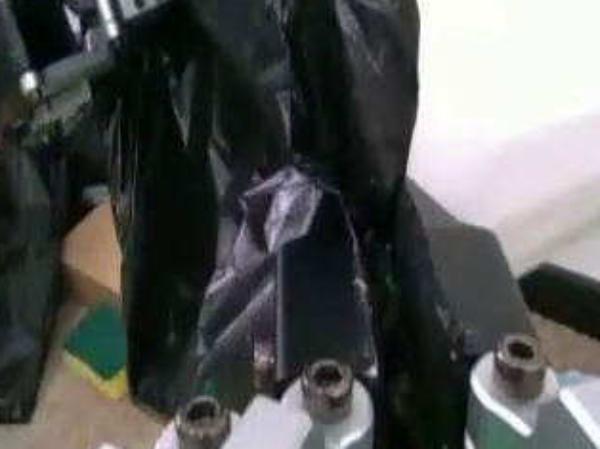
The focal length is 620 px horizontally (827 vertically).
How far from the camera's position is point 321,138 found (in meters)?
0.131

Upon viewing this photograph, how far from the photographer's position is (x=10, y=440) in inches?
27.01

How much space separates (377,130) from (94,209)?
2.657 ft

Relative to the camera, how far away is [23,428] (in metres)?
0.694

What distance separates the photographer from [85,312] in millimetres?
777

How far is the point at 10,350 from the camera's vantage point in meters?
0.719

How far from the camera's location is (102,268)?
0.772m

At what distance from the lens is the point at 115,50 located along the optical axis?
0.955 feet

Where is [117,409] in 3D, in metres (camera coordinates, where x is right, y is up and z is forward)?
(-0.202, -0.154, 0.684)

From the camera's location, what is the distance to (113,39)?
0.290 metres

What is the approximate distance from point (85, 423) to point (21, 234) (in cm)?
21.6

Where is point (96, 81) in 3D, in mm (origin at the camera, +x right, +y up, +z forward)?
(-98, 51, 296)
